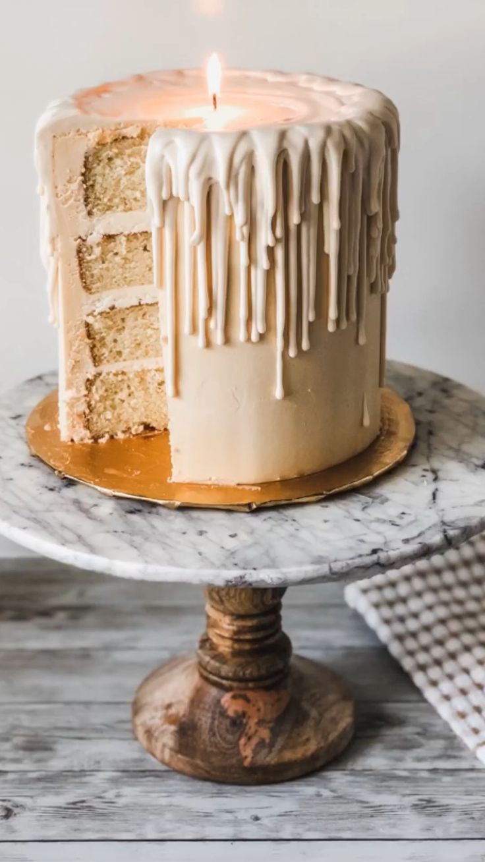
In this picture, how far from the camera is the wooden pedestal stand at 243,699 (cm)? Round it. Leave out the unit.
84
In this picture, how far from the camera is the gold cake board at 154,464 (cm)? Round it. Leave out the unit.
76
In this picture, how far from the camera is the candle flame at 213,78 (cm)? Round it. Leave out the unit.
76
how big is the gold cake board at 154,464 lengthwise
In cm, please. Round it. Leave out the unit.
17
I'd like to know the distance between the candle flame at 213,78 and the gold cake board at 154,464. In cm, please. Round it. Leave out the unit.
17
